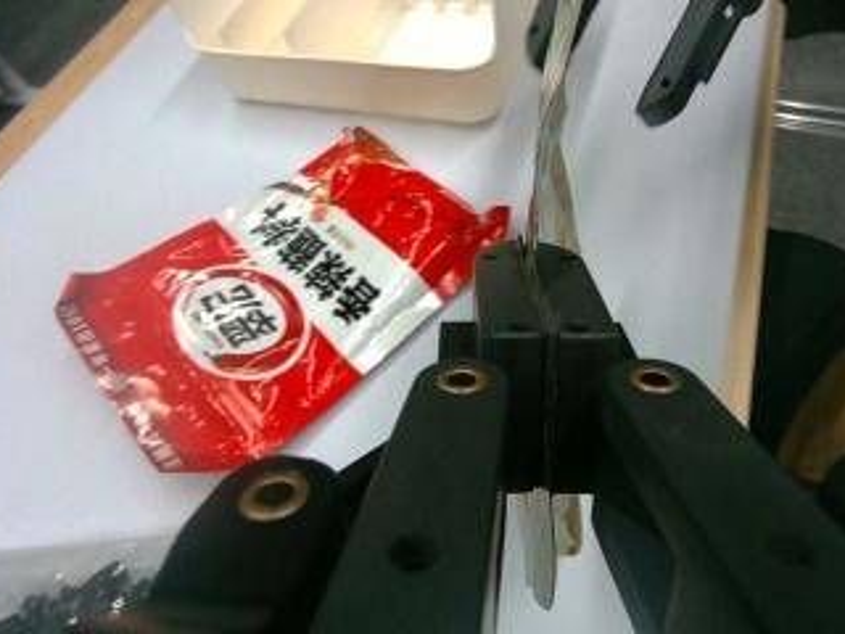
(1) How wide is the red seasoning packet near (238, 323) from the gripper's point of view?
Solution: Around 20.8 cm
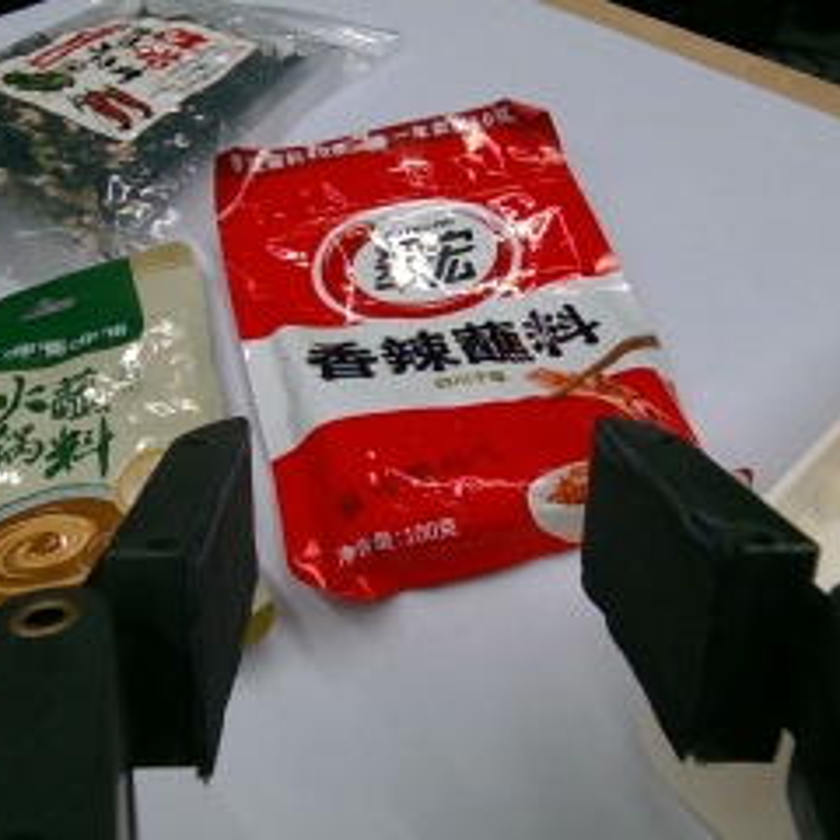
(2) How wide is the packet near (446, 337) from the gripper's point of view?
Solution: Around 15.1 cm
